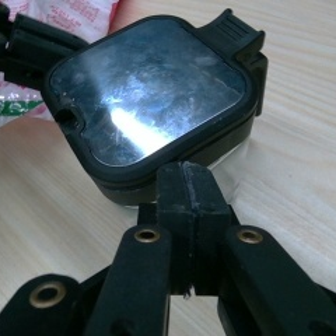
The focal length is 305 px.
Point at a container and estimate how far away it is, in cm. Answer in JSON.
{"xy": [153, 91], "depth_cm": 11.9}
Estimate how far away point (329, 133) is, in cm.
19.7
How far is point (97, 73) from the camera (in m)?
0.13
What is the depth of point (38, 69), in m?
0.14
